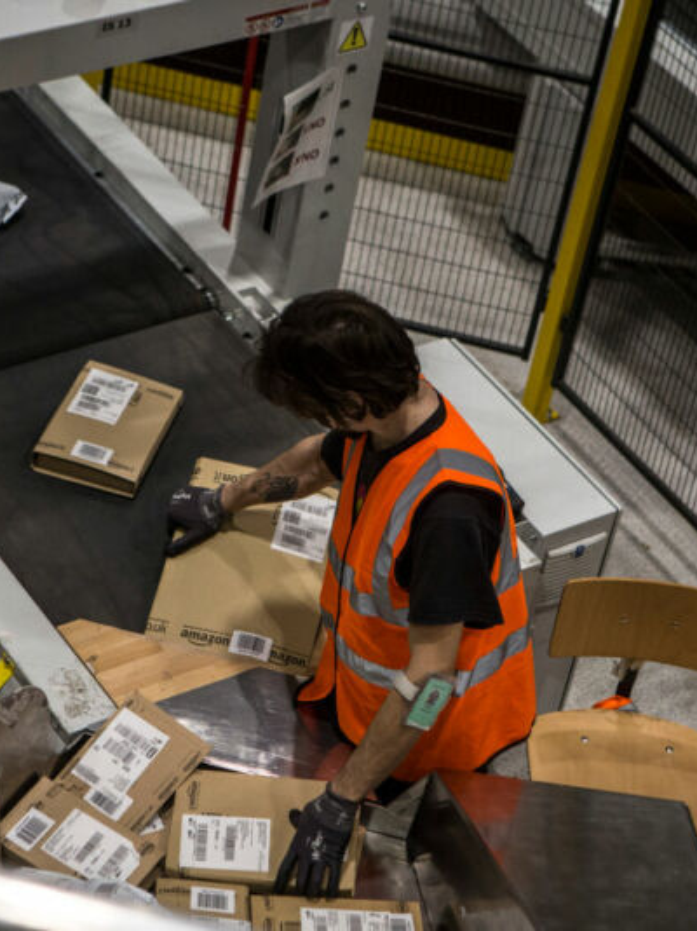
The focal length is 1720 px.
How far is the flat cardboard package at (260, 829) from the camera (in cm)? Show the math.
Endpoints: (167, 823), (361, 843)
True size ≈ 38.3 cm
Apparent size = √((361 - 167)² + (843 - 823)²) = 195 px
Depth = focal length × true size / apparent size = 1720 × 38.3 / 195 = 337.8 cm
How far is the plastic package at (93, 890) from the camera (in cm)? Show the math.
Endpoints: (10, 870), (159, 904)
True size ≈ 25.8 cm
Apparent size = √((159 - 10)² + (904 - 870)²) = 153 px
Depth = focal length × true size / apparent size = 1720 × 25.8 / 153 = 290.0 cm
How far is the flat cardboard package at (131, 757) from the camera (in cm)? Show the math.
Endpoints: (172, 717), (94, 810)
True size ≈ 24.8 cm
Apparent size = √((172 - 94)² + (810 - 717)²) = 121 px
Depth = focal length × true size / apparent size = 1720 × 24.8 / 121 = 352.5 cm
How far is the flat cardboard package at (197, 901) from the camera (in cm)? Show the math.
Endpoints: (155, 897), (250, 907)
True size ≈ 18.0 cm
Apparent size = √((250 - 155)² + (907 - 897)²) = 96 px
Depth = focal length × true size / apparent size = 1720 × 18.0 / 96 = 322.5 cm
